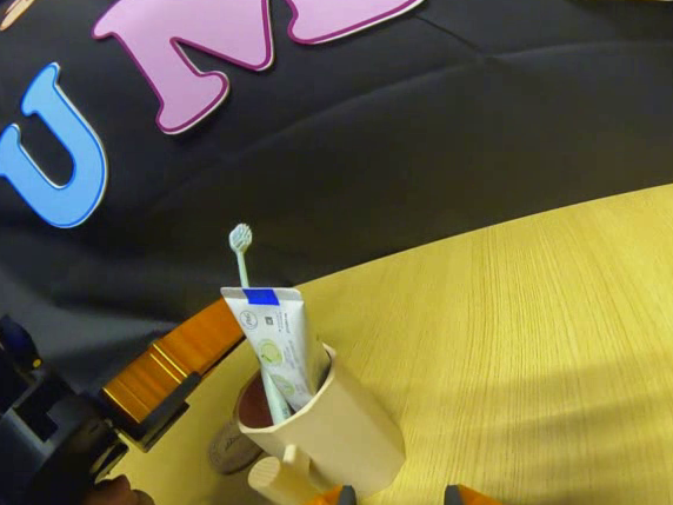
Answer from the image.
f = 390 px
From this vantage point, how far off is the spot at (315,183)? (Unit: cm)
Roughly 47.3 cm from the viewpoint.
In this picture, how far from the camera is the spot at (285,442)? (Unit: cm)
17.7 cm, roughly.
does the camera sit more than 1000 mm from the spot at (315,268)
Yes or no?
no
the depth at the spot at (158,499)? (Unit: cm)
28.9 cm or so.
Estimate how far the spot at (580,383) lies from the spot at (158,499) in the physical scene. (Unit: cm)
About 41.8 cm apart.
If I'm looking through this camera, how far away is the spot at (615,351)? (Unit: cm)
Maybe 18.7 cm.
